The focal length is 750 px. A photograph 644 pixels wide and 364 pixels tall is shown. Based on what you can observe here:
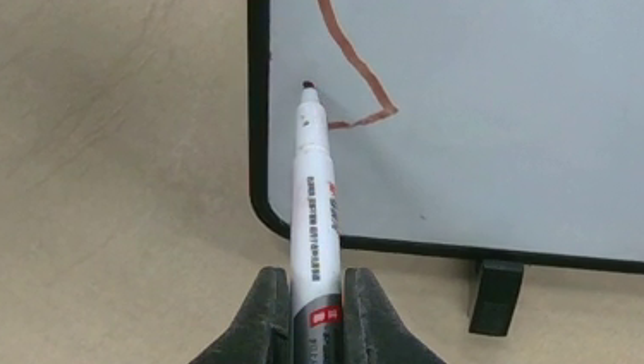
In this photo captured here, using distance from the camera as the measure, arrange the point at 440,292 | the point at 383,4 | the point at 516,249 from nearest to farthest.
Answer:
the point at 383,4, the point at 516,249, the point at 440,292

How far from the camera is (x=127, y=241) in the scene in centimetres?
26.7

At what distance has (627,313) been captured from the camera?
10.53 inches

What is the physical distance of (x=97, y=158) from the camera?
10.76 inches

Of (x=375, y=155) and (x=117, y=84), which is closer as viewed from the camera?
(x=375, y=155)

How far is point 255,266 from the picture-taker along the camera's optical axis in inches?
10.54

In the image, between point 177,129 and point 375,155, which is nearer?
point 375,155

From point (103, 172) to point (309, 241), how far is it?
14.6cm

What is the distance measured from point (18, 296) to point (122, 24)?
0.351 feet

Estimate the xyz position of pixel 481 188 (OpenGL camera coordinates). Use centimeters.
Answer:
(4.9, -0.2, -22.9)

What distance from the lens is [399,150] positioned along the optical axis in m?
0.222

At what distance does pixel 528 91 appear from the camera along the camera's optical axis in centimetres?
20.4

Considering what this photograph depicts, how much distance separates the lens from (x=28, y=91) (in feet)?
0.910

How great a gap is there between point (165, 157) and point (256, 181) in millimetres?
56

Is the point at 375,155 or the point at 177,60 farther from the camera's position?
the point at 177,60

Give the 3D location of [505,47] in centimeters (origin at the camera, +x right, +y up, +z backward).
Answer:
(4.8, 3.5, -19.5)

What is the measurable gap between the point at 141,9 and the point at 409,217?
0.131 m

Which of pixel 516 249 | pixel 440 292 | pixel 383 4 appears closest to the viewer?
pixel 383 4

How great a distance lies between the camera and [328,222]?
15.5 centimetres

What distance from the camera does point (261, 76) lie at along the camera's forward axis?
0.678 feet

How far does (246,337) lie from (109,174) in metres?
0.182

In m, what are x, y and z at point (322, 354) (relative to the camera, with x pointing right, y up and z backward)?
(0.000, -0.023, -0.100)

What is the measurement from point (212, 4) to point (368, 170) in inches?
4.08
